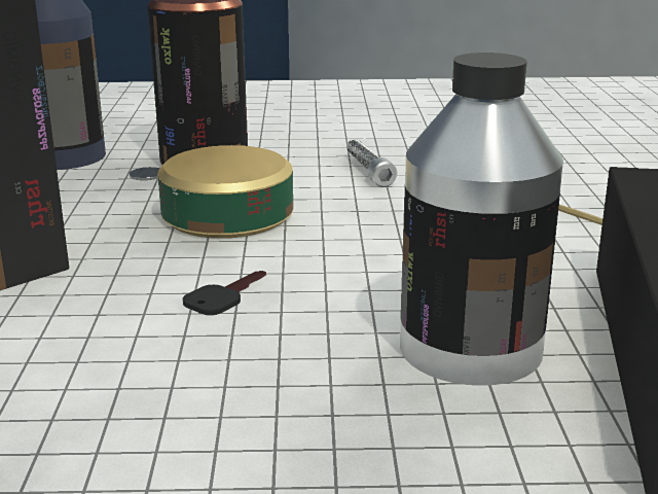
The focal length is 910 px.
1. how far away is the can at [225, 190] from the camera in this shot
Around 540 millimeters.
2. which one closer to camera, the coin at [144, 173] or the key at [219, 295]?
The closer one is the key.
3. whats closer to the camera the surface at [436, 468] or the bolt at [374, 165]
the surface at [436, 468]
4. Tell me the distance from the viewpoint to the surface at [35, 54].
463 millimeters.
5. how about the surface at [144, 113], is it farther than 1200 millimeters from the camera
Reply YES or NO.
NO
6. Which is more close to camera, the surface at [160, 31] or the surface at [88, 442]?
The nearer one is the surface at [88, 442].
7. Range to the surface at [652, 182]?
Somewhere near 460 millimeters.
8. Let me know whether the surface at [424, 151] is farther from the camera than 800 millimeters. Reply YES or NO.
NO
